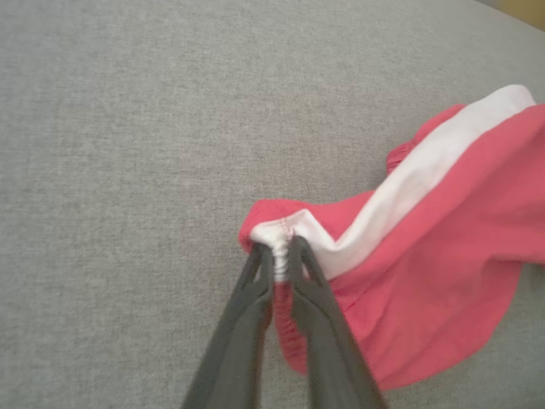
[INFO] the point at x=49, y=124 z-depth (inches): 5.6
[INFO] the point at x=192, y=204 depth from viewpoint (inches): 5.7
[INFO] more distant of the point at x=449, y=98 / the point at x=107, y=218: point at x=449, y=98
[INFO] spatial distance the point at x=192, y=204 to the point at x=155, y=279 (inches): 1.5
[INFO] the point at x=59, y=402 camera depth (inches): 4.3
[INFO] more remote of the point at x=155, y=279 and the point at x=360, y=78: point at x=360, y=78
